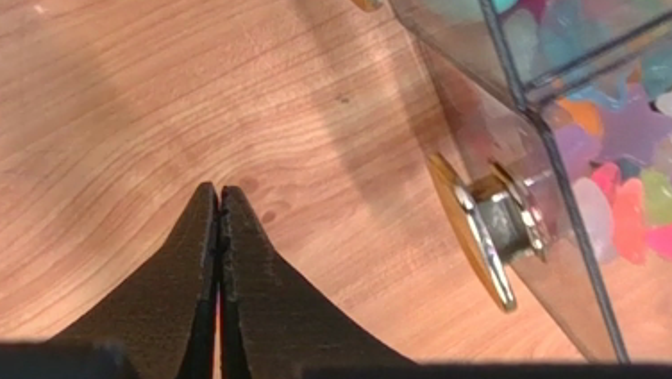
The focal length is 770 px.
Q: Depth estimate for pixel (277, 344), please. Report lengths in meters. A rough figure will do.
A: 0.08 meters.
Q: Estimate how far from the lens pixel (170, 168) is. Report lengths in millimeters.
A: Roughly 201 millimeters from the viewpoint.
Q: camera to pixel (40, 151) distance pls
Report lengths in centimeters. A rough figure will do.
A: 19 centimeters.
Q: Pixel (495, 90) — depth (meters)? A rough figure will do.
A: 0.15 meters from the camera.
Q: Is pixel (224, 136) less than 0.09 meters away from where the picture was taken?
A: No
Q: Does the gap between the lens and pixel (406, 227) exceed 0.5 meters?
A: No
